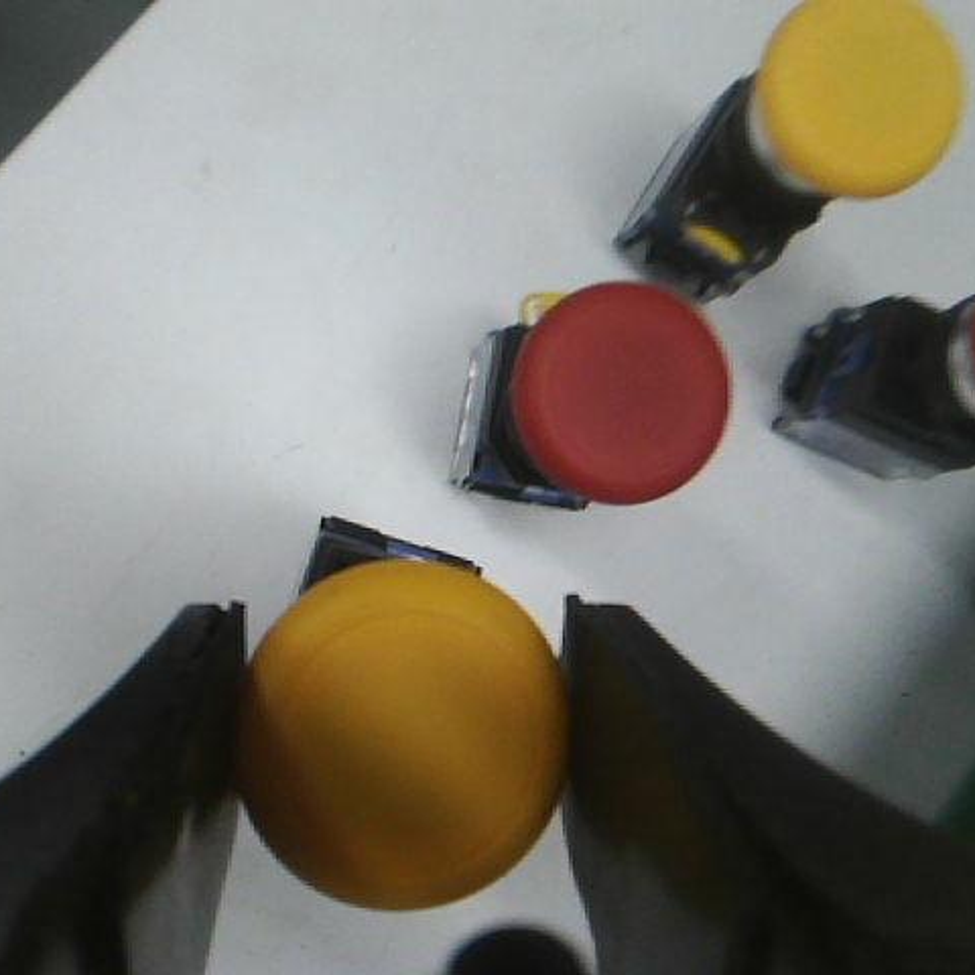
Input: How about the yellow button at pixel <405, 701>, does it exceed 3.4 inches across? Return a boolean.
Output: false
